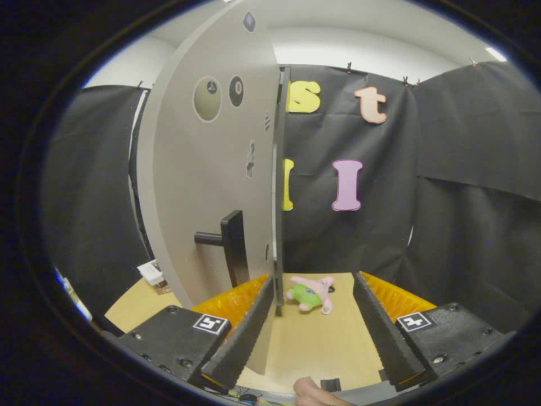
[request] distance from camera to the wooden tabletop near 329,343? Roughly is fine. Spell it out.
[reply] four hundred twenty-three millimetres
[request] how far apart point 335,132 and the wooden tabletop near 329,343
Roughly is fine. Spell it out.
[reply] one thousand one hundred three millimetres
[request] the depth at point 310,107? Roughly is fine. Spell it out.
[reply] eight hundred eighty-seven millimetres
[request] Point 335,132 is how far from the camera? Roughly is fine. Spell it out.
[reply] eight hundred eighty-two millimetres
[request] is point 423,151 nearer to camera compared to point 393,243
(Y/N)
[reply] Y
